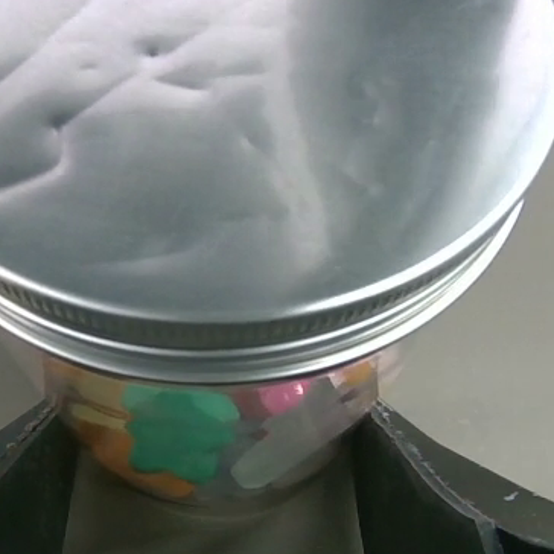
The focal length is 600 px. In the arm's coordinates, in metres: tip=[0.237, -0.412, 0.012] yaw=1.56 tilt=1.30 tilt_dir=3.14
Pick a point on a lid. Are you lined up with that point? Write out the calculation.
Lid: at (186, 174)
Going straight down, the gripper lands at: (212, 410)
Error right in the picture ≈ 0.003 m
Error up in the picture ≈ -0.004 m
Picture right, in the arm's axes = (cos(yaw), sin(yaw)) = (cos(1.56), sin(1.56)) = (0.011, 1.000)
Picture up, in the arm's axes = (-sin(yaw), cos(yaw)) = (-1.000, 0.011)
Move = error right × picture right + error up × picture up = 0.003 × (0.011, 1.000) + (-0.004) × (-1.000, 0.011) = (0.004, 0.003) m
New position = tip + move = (0.237, -0.412) + (0.004, 0.003) = (0.241, -0.409) m
Distance to move = √(0.004² + 0.003²) = 0.005 m
Lined up (within 0.02 m)? 0.005 < 0.02, so yes
